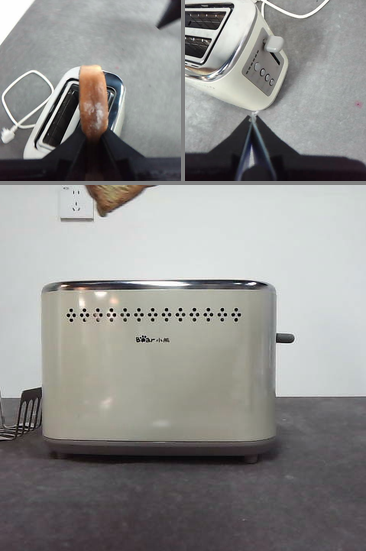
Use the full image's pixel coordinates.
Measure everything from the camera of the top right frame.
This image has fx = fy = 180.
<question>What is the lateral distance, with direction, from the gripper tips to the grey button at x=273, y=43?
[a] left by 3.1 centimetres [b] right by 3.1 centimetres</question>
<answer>[b] right by 3.1 centimetres</answer>
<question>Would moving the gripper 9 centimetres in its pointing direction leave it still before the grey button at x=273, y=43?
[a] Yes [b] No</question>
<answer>[a] Yes</answer>
